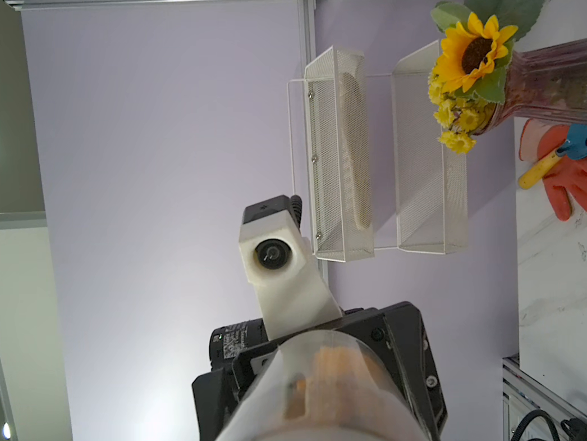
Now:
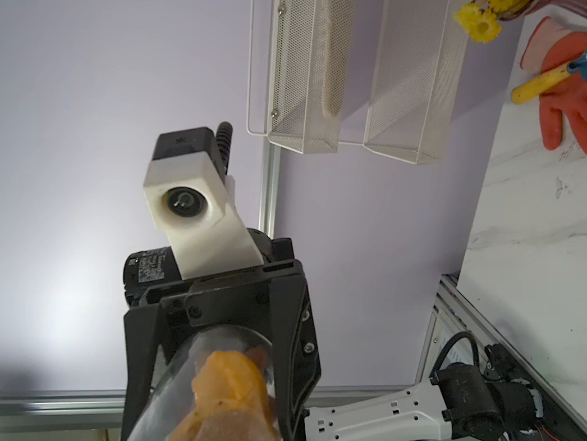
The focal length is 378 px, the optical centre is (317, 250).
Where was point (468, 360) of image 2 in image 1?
[546, 438]
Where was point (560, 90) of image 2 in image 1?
[557, 171]
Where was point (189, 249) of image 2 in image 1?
moved
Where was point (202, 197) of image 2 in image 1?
moved
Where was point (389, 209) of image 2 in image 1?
[434, 301]
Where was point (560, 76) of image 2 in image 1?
[553, 160]
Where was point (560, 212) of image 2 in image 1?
out of view
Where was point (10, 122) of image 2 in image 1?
[118, 279]
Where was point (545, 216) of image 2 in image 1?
[579, 279]
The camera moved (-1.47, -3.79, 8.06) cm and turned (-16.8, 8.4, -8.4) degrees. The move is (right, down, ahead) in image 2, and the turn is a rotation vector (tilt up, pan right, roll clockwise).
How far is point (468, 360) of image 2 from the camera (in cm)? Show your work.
In image 1: (546, 438)
Lens distortion: small, but non-square pixels can throw off triangulation
Estimated depth ~ 72.8 cm
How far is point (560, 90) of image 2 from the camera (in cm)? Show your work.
In image 1: (557, 171)
Lens distortion: small, but non-square pixels can throw off triangulation
Estimated depth ~ 51.7 cm
